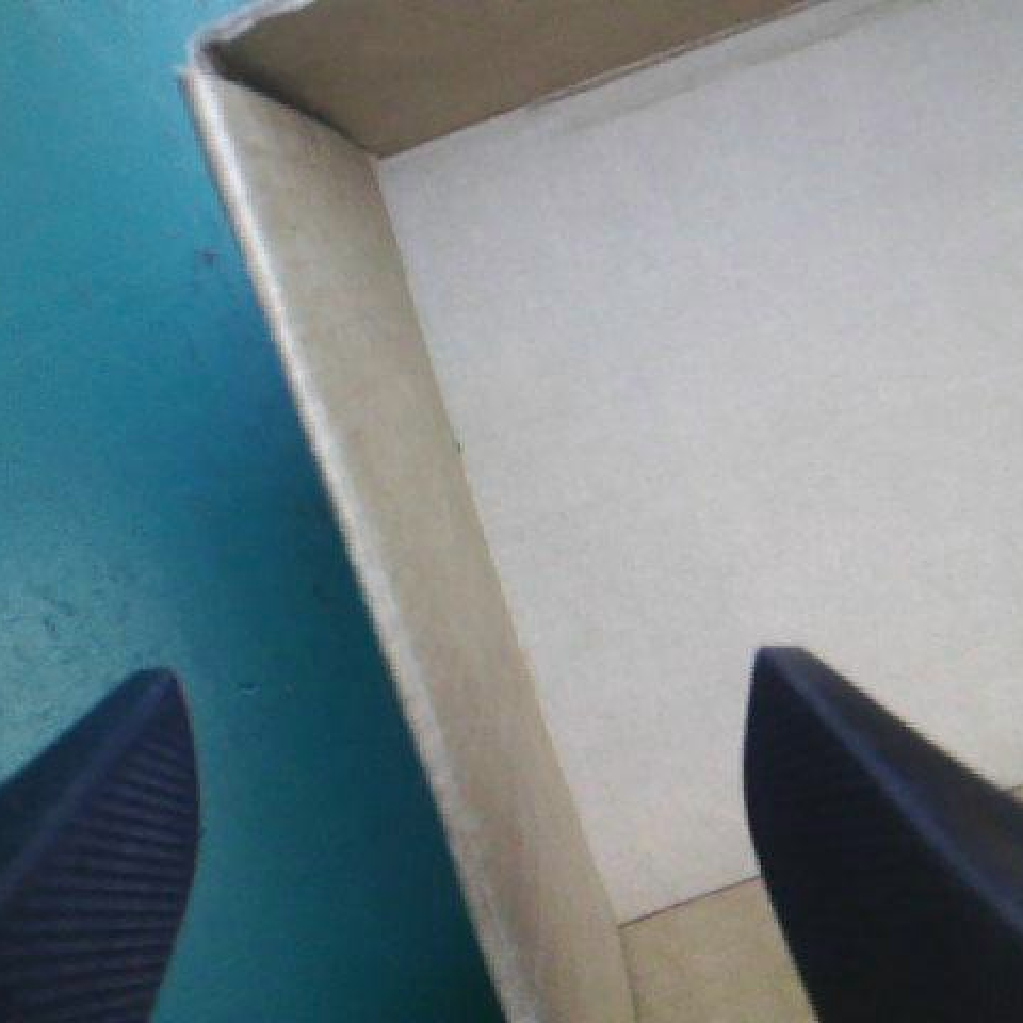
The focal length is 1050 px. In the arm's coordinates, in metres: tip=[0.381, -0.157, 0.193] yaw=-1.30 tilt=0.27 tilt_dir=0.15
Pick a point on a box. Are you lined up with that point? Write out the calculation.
Box: at (710, 329)
Where the gripper would land: (465, 689)
Error right in the image ≈ 0.060 m
Error up in the image ≈ 0.048 m
Image right, in the arm's axes = (cos(yaw), sin(yaw)) = (cos(-1.30), sin(-1.30)) = (0.267, -0.964)
Image up, in the arm's axes = (-sin(yaw), cos(yaw)) = (0.964, 0.267)
Move = error right × image right + error up × image up = 0.060 × (0.267, -0.964) + 0.048 × (0.964, 0.267) = (0.062, -0.045) m
Target = tip + move = (0.381, -0.157) + (0.062, -0.045) = (0.443, -0.202) m
Length of the move = √(0.062² + (-0.045)²) = 0.077 m
Lined up (within 0.02 m)? 0.077 ≥ 0.02, so no
